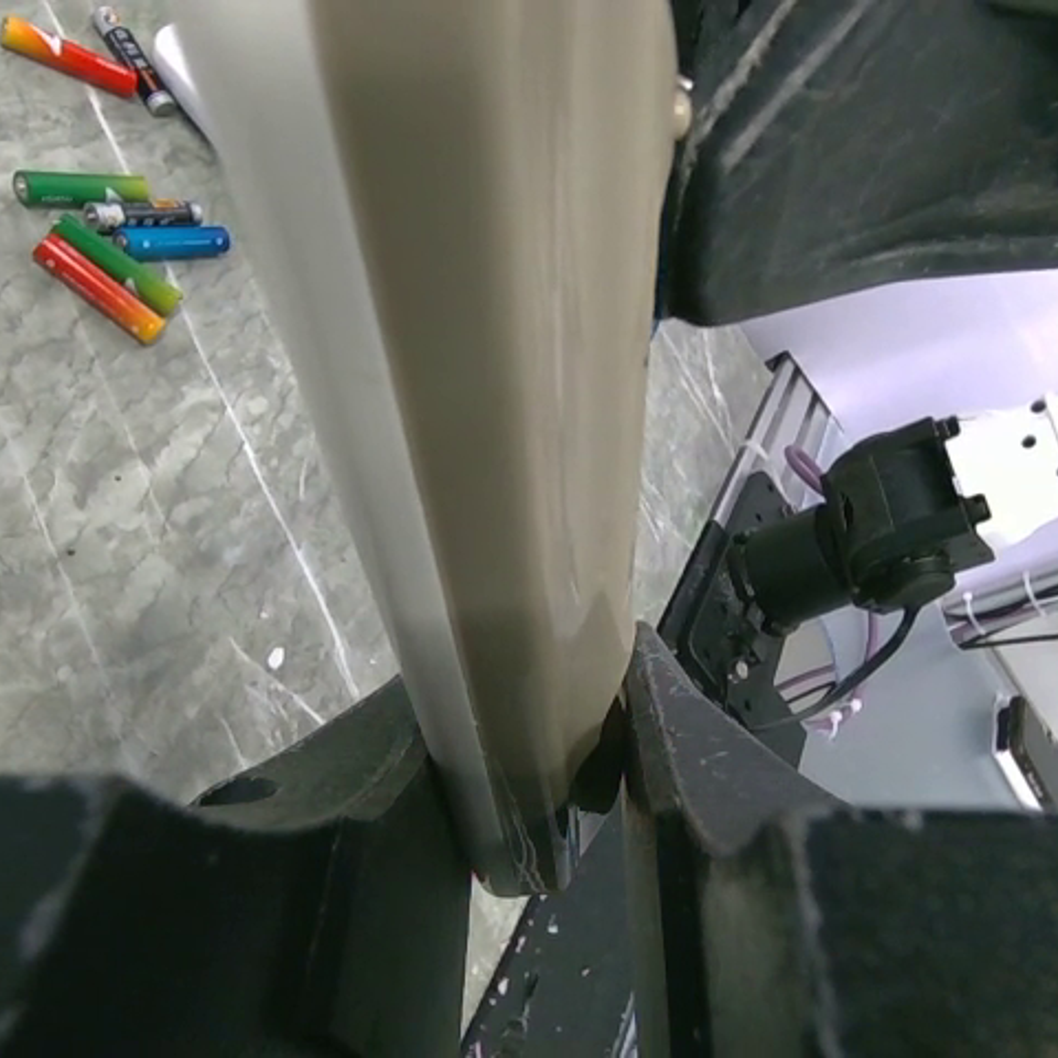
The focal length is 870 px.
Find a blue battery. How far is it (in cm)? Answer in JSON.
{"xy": [148, 243], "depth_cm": 30.7}
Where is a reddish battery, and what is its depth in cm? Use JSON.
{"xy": [56, 254], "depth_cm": 28.0}
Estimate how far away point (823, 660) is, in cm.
57.7
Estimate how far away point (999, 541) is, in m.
0.43
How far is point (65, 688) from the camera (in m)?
0.24
